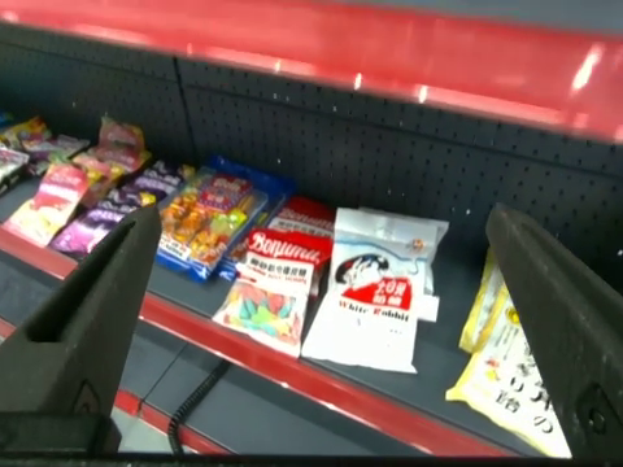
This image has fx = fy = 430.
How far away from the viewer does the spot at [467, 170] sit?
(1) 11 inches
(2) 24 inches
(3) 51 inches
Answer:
(2)
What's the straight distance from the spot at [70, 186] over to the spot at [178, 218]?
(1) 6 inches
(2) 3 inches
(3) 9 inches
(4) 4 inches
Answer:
(3)
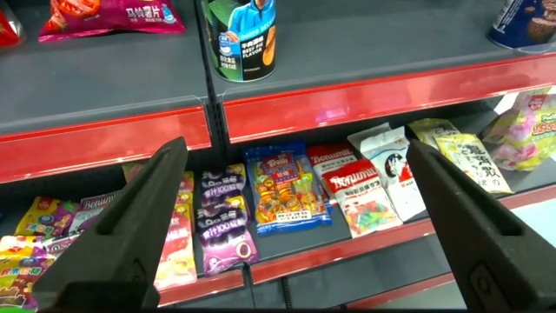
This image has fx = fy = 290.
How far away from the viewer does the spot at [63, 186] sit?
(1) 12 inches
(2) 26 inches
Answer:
(2)
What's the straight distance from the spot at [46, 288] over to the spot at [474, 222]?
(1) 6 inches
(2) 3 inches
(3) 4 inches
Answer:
(3)
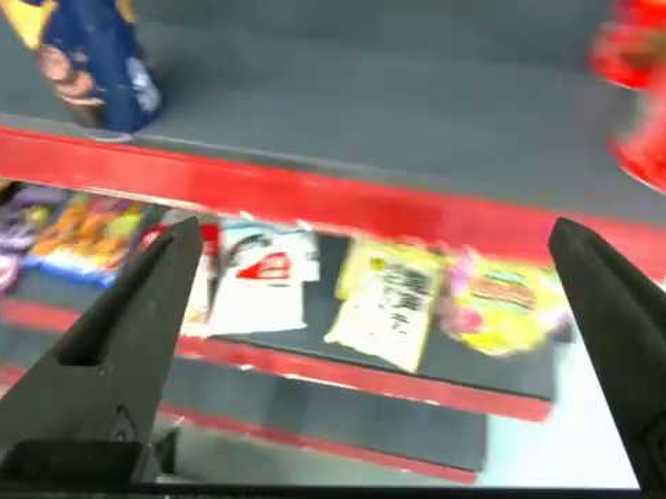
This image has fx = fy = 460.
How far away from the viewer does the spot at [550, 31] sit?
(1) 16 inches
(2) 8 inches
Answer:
(1)
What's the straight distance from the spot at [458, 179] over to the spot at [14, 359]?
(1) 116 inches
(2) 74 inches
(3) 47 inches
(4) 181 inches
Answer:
(3)
